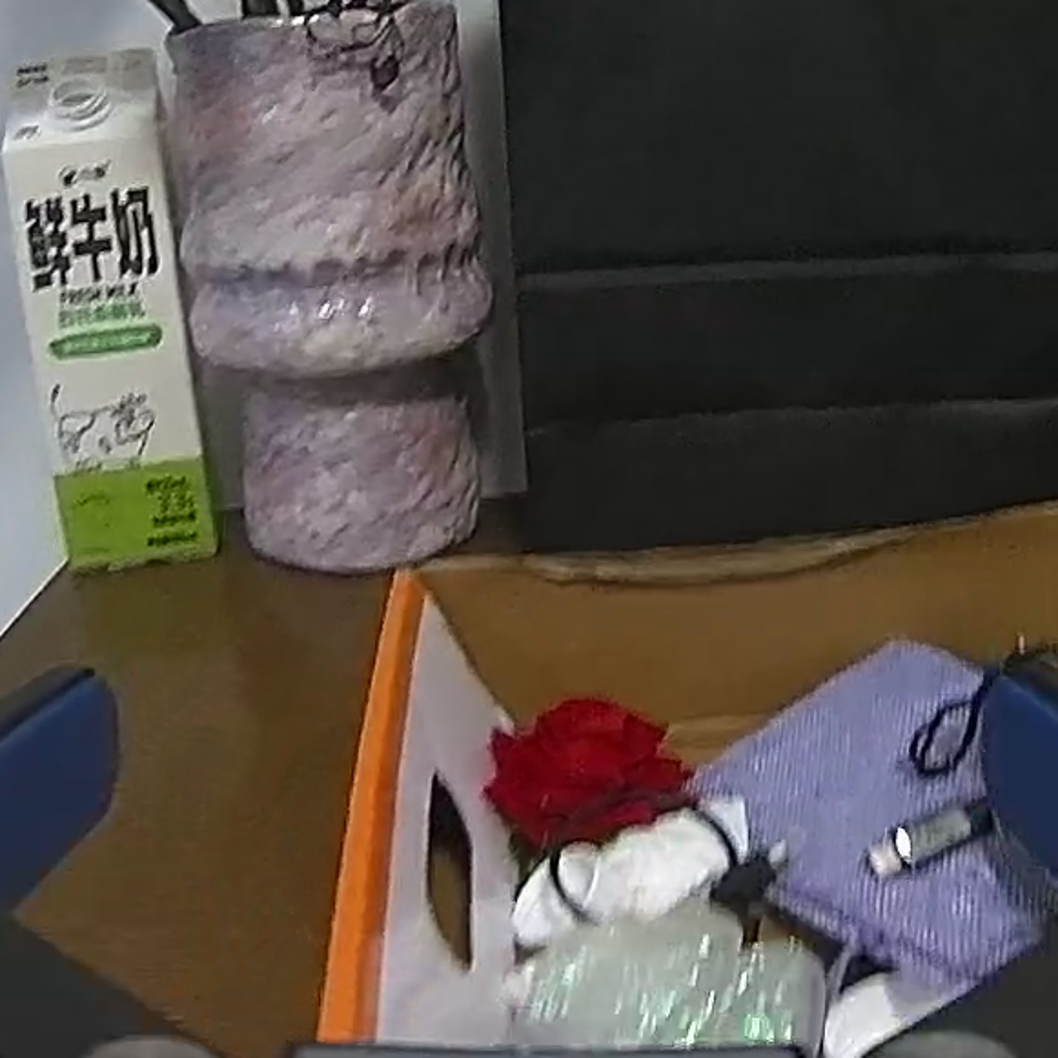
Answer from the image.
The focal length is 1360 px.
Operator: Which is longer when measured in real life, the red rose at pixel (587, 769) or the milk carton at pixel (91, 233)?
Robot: The milk carton
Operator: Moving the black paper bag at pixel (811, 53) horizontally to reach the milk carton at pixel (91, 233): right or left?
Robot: Left
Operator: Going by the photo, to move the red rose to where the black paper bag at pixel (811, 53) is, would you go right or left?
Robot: Right
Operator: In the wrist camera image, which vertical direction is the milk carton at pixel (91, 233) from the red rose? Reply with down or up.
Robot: Up
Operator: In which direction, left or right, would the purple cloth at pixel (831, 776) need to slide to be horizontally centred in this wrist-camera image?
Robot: Left
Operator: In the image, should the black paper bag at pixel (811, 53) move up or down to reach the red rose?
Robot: Down
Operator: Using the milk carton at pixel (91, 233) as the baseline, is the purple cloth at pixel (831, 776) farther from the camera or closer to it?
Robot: Closer
